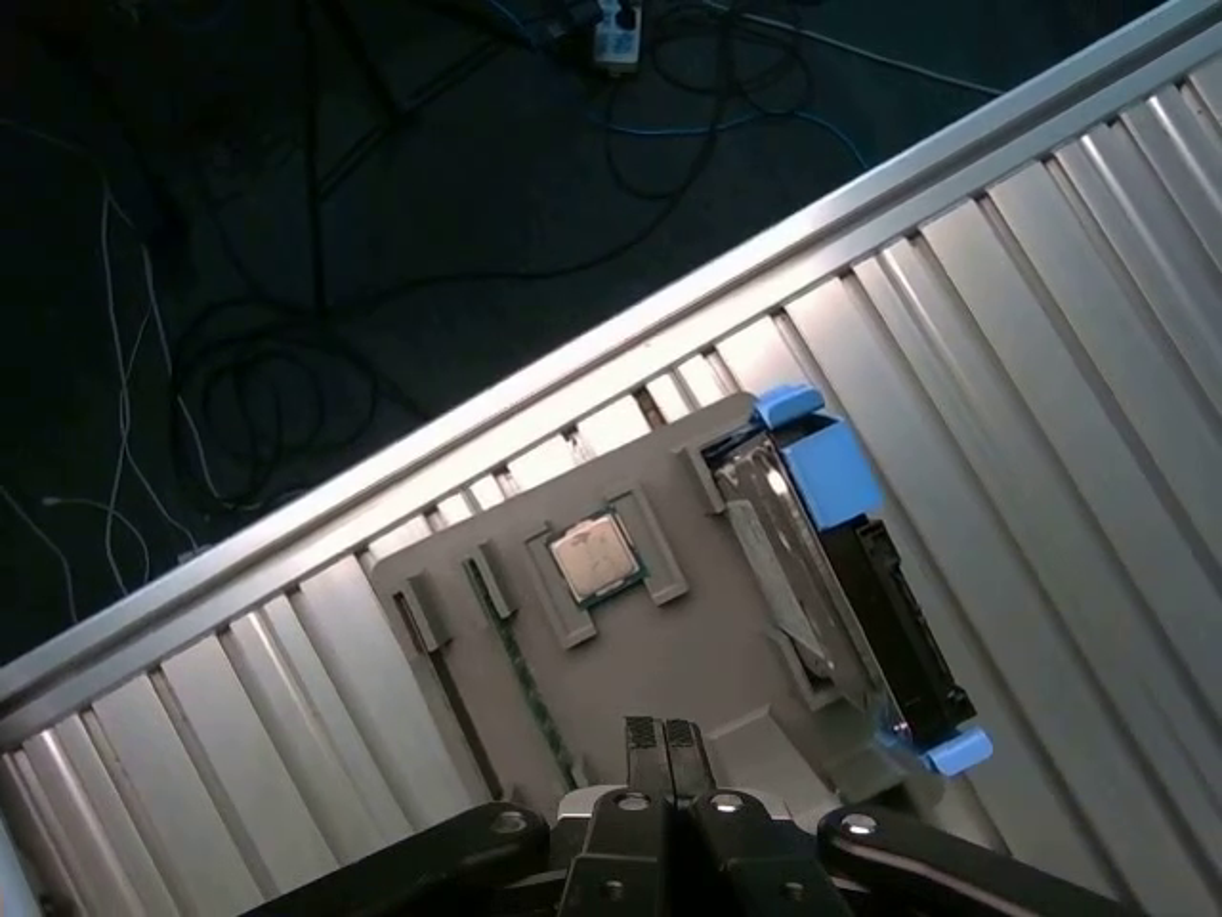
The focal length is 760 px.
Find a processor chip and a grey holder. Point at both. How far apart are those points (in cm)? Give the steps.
Processor chip: pixel (589, 558), depth ≈ 35.1 cm
Grey holder: pixel (671, 658), depth ≈ 35.9 cm
Offset across the image ≈ 6.2 cm
Depth offset = 35.9 - 35.1 = 0.8 cm
Straight-line distance = √(offset across the image² + depth offset²) = √(6.2² + 0.8²) = 6.3 cm
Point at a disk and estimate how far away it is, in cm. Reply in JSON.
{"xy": [892, 633], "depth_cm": 21.4}
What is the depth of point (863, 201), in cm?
37.9
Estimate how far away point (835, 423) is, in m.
0.217
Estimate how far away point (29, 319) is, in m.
1.291
